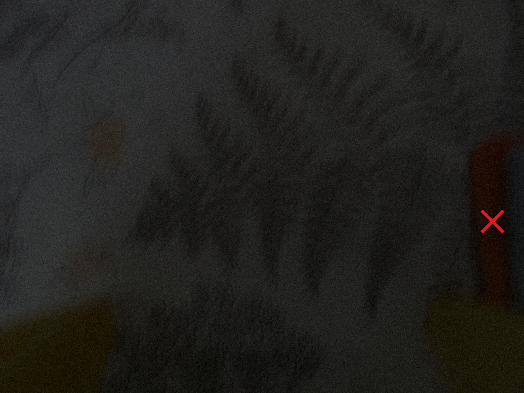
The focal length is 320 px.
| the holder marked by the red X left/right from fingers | right: 6.3 centimeters |
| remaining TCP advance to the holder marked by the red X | 0.8 centimeters |
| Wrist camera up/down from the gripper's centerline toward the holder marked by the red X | up |
